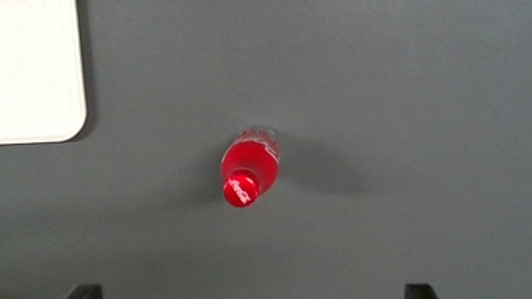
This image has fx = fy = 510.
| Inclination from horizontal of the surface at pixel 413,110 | 0° |
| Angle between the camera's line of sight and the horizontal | 79° |
